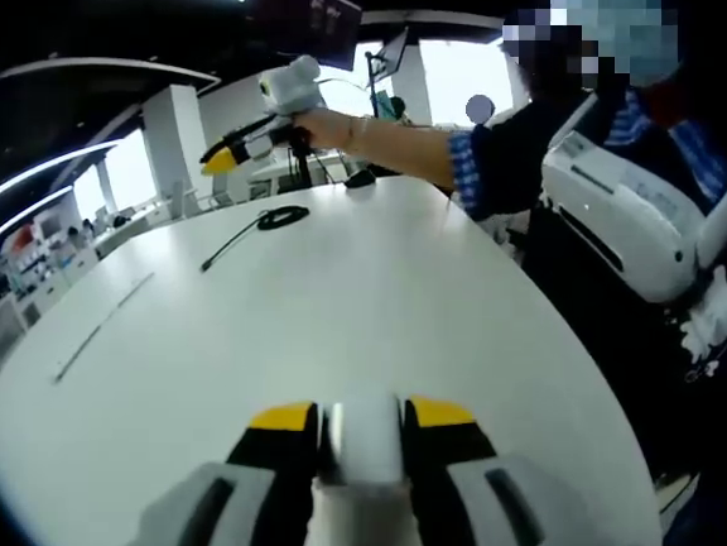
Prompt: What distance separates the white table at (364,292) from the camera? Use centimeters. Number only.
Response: 24.5

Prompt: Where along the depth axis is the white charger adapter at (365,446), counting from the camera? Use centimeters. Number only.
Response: 8.3

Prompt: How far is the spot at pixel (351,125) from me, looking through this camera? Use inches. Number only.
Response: 13.0

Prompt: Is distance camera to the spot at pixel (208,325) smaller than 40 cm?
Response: yes

